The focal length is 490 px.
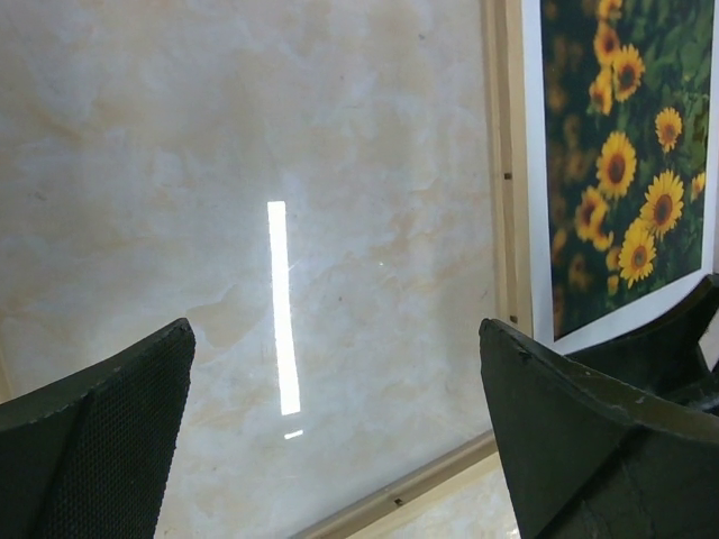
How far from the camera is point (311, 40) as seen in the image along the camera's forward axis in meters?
0.25

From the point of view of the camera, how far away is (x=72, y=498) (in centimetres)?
7.7

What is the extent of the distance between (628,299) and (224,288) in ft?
1.26

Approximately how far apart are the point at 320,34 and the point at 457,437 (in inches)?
11.16

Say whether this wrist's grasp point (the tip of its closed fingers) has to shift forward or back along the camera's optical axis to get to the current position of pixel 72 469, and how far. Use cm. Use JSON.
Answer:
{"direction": "back", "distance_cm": 7.3}

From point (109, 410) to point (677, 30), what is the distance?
539mm

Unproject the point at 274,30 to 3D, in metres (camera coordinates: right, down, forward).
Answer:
(-0.043, -0.120, 0.241)

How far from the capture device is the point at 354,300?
11.44 inches

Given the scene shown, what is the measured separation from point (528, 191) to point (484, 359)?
24.5 cm

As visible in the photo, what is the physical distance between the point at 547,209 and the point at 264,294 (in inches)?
9.20

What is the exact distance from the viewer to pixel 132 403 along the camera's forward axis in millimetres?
99

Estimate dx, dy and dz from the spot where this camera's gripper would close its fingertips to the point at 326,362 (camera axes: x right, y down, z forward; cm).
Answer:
(-1.3, 3.5, 13.7)

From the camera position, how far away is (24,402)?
0.264 ft

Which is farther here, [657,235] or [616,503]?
[657,235]

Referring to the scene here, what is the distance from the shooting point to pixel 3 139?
0.19 meters

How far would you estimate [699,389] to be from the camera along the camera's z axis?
25.9 centimetres

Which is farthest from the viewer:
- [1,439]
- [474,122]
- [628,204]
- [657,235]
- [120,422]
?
[657,235]

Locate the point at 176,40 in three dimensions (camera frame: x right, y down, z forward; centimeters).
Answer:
(-8.4, -10.4, 21.7)

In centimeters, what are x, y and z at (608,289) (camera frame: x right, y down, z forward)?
(22.0, 1.8, 43.8)

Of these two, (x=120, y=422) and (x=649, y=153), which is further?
(x=649, y=153)

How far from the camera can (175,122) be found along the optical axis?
0.727 ft

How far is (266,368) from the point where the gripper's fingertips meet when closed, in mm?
129

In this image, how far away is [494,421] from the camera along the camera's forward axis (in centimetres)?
13.7

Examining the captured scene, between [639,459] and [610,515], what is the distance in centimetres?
1.4

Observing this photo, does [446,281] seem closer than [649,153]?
Yes

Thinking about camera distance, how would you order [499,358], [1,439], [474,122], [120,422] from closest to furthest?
[1,439]
[120,422]
[499,358]
[474,122]

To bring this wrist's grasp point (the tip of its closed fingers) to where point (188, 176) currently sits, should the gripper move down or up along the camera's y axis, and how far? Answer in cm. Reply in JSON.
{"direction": "up", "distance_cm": 6.4}
